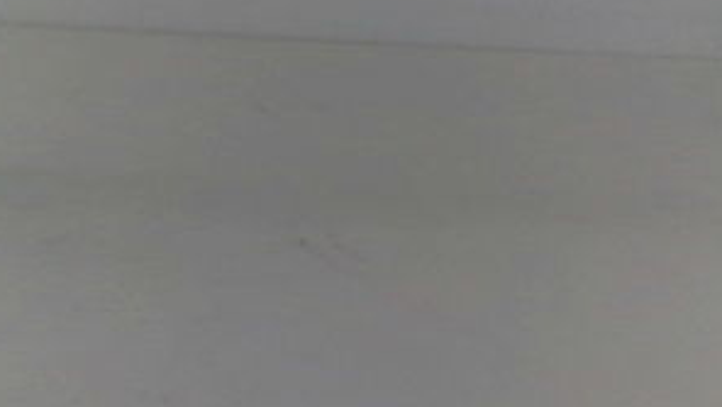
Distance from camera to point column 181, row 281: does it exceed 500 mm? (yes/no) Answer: no
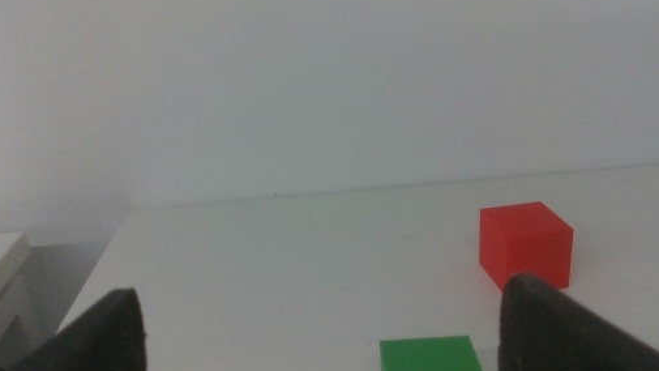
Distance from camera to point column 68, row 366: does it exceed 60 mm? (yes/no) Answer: yes
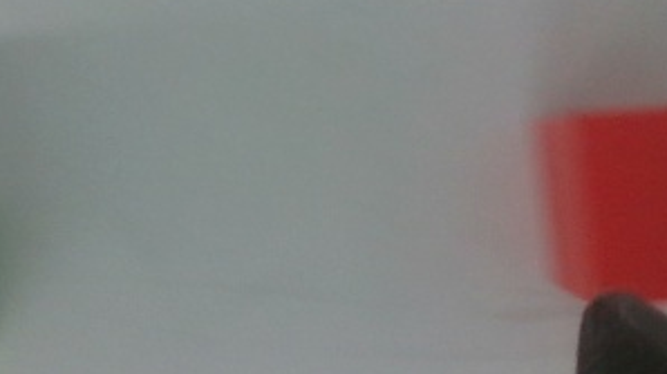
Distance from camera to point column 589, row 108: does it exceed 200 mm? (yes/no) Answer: yes
